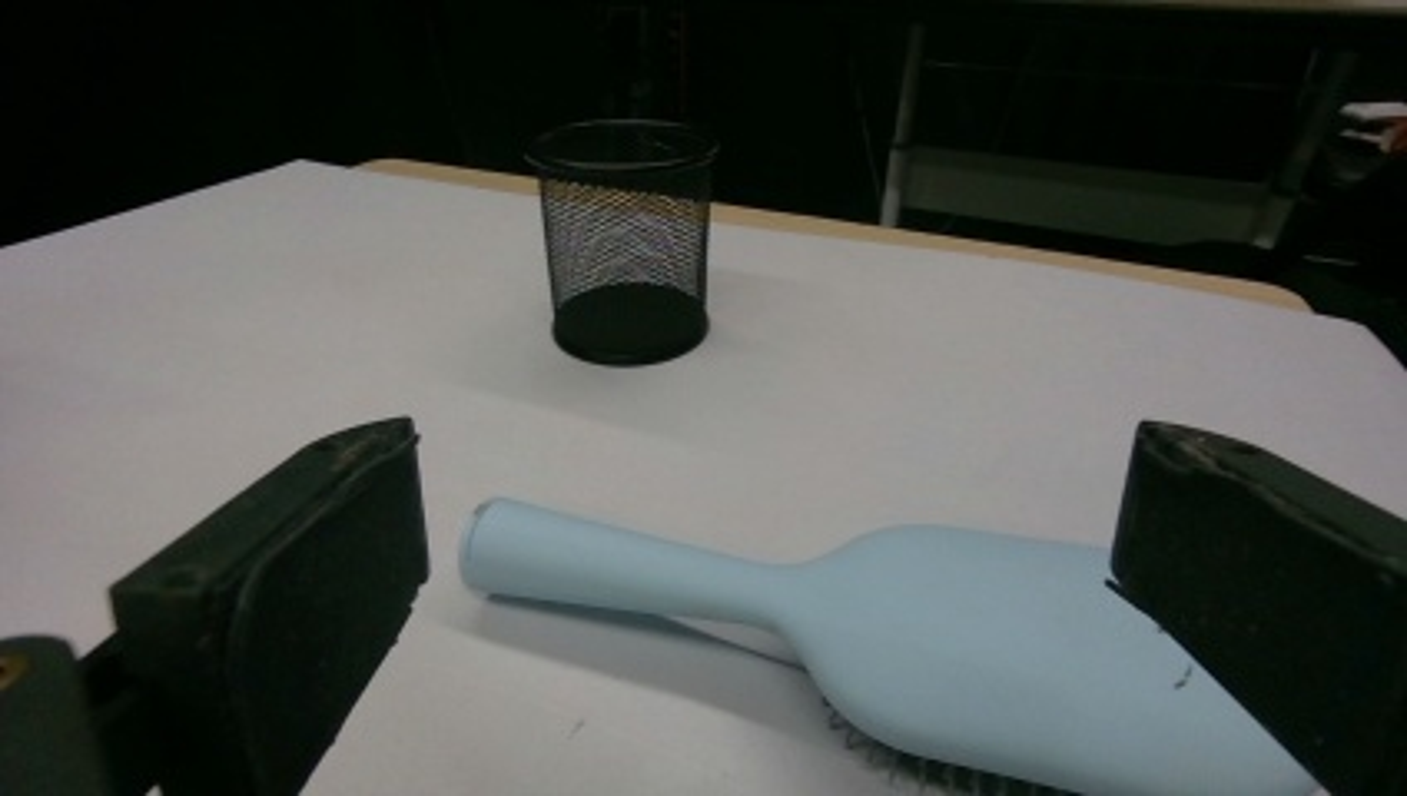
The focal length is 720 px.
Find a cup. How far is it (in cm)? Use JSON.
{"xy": [622, 167], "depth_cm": 29.9}
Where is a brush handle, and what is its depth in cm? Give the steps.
Pixel: (539, 555)
Endpoints: (462, 539), (775, 601)
Size in the image = sqrt((775 - 462)^2 + (601 - 539)^2) = 319 px
True size: about 9.5 cm
Distance = focal length * true size / size in the image = 720 * 9.5 / 319 = 21.4 cm
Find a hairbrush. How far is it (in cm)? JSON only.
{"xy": [973, 651], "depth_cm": 16.7}
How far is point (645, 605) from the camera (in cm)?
20.3
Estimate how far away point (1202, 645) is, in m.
0.075
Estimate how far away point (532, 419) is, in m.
0.314
